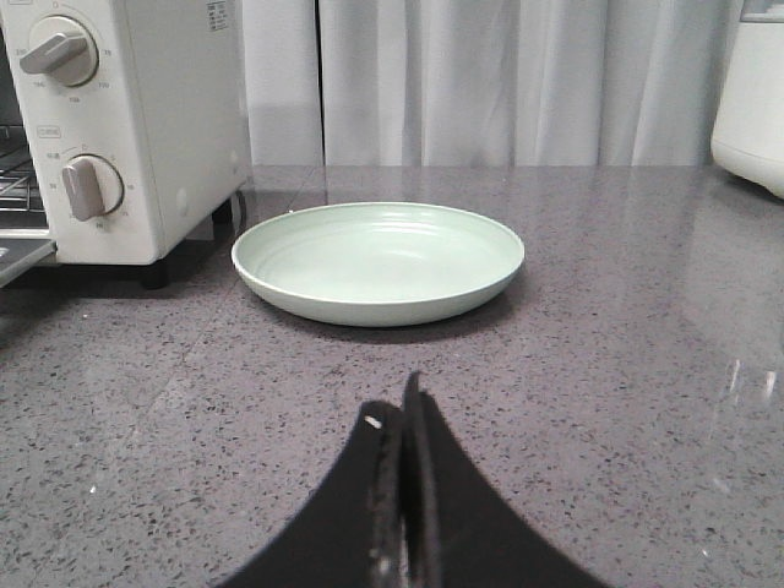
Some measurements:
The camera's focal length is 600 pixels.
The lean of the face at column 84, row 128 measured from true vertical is 0 degrees.
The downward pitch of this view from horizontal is 25 degrees.
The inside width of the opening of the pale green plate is 7.6 in.
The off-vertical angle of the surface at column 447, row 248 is 76 degrees.
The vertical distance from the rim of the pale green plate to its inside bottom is 1.0 in.
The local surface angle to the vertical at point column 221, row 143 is 1 degree.
